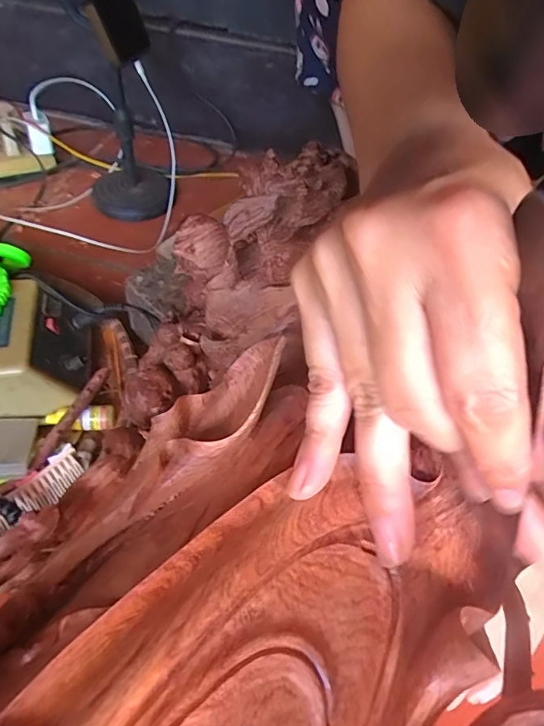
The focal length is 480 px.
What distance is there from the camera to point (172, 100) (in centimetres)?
65.9

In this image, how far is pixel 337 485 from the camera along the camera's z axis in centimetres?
15.2

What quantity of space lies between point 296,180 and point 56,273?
0.358 meters

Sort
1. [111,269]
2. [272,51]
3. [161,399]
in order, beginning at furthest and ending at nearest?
1. [272,51]
2. [111,269]
3. [161,399]

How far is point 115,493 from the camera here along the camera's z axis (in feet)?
0.609

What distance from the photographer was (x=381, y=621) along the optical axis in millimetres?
137

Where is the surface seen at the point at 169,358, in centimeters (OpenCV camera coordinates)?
(-6.6, -0.3, 31.3)

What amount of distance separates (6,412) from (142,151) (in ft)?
1.614

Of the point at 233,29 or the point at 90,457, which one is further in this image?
the point at 233,29

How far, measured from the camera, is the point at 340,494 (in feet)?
0.489

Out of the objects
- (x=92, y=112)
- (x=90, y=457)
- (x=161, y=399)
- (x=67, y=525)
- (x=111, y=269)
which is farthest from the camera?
(x=92, y=112)

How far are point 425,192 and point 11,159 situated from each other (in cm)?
66.9

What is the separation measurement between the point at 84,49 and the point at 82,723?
79.3 cm

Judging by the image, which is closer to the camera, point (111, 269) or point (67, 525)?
point (67, 525)

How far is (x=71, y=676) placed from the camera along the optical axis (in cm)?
11.0

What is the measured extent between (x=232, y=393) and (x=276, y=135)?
675 millimetres

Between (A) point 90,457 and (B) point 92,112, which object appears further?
(B) point 92,112

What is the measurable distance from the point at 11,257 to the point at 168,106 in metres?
0.345

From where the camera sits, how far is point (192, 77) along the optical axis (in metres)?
0.649

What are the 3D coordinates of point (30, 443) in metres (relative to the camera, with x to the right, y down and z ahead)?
(-0.201, 0.066, 0.409)

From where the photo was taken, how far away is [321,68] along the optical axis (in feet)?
1.437

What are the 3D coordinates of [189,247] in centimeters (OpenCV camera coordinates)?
(-4.1, -5.8, 23.7)

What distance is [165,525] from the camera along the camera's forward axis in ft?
0.527
